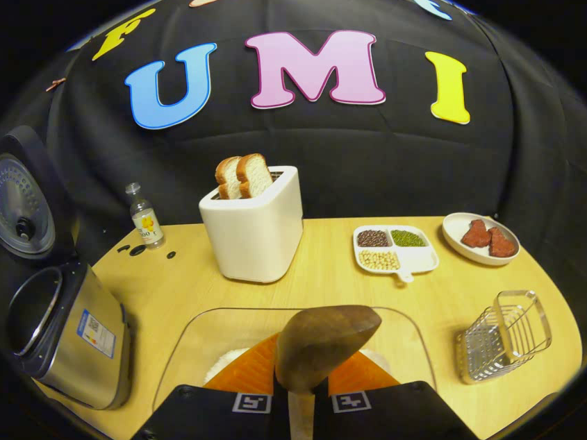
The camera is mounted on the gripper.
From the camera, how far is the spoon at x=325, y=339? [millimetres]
I'd estimate 59 mm.

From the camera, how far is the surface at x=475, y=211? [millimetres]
I'd estimate 653 mm.

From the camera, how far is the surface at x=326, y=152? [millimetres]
I'd estimate 566 mm.

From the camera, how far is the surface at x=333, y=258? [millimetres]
I'd estimate 405 mm.

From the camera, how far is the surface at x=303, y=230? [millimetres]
I'd estimate 515 mm.

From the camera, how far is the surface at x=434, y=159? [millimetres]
I'd estimate 569 mm.

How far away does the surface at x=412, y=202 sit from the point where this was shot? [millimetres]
Somewhere near 639 mm.

